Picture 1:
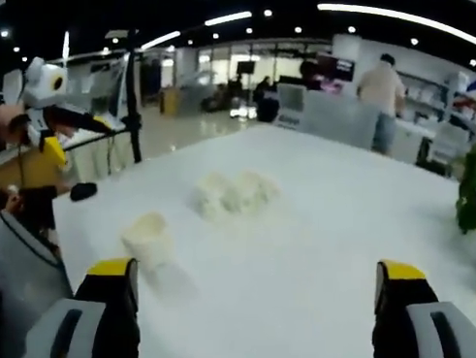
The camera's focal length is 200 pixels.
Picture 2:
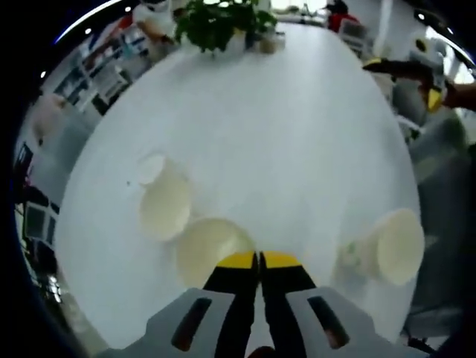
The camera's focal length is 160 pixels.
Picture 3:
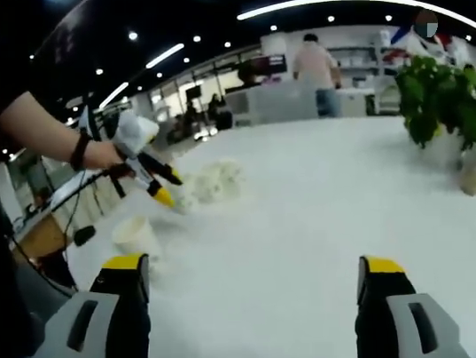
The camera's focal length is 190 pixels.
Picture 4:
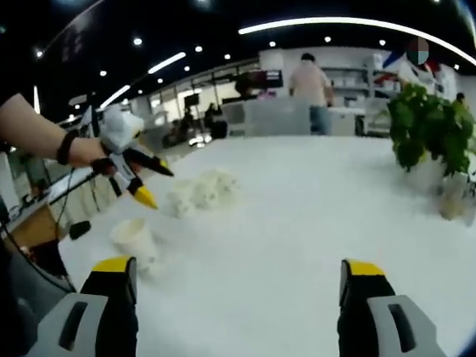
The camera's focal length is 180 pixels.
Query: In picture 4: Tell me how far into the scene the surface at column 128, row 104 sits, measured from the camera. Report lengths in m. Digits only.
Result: 5.08
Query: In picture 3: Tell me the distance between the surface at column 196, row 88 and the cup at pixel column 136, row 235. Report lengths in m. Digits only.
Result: 5.07
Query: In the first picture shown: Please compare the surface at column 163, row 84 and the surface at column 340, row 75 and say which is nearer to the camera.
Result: surface at column 340, row 75
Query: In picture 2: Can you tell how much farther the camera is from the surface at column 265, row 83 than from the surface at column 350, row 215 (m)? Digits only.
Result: 0.16
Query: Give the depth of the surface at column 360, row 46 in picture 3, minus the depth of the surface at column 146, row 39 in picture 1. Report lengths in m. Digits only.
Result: -1.87
